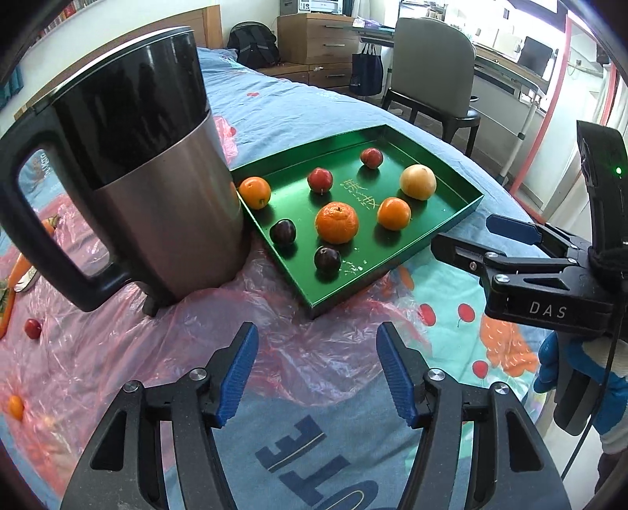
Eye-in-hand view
So how far away from us is the spot at 146,117 in this picture, in mm? Answer in a sentence. -> The camera is 93 mm from the spot at 146,117.
Depth of the spot at 175,364 from the viewer, in mm? Tell me briefly. -> Roughly 175 mm.
Between the spot at 153,194 and the spot at 317,327, which is further from where the shot was taken? Answer in a sentence. -> The spot at 317,327 lies farther out.
